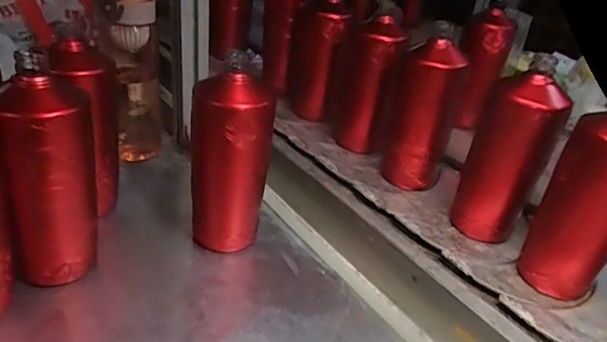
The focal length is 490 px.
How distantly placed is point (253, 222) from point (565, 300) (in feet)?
1.141

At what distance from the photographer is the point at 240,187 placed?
52.3 centimetres

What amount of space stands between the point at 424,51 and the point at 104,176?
429 mm

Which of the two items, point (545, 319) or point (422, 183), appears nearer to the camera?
point (545, 319)

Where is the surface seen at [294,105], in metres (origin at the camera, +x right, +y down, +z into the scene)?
(-0.016, -0.118, 0.879)

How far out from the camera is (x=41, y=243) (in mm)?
442

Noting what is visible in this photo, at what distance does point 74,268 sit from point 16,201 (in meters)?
0.097

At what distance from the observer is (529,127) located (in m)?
0.524

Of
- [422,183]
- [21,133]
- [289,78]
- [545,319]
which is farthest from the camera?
[289,78]

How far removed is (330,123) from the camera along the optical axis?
2.803ft

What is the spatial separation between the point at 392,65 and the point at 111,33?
39.0cm

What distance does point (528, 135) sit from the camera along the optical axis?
1.733 feet

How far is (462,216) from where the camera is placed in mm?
596

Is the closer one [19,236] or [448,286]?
[19,236]

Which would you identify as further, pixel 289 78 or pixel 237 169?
pixel 289 78

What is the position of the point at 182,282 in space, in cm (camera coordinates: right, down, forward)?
(-12.6, 11.6, 50.8)

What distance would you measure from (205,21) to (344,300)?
502 millimetres

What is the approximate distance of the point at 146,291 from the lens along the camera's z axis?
493 millimetres

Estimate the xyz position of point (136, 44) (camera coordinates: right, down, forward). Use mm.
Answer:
(-246, -187, 721)

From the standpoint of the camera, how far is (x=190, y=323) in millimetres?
455

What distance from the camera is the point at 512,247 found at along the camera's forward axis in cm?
59.4

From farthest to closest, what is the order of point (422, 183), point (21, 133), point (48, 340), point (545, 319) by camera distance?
point (422, 183), point (545, 319), point (48, 340), point (21, 133)

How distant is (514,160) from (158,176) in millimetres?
457
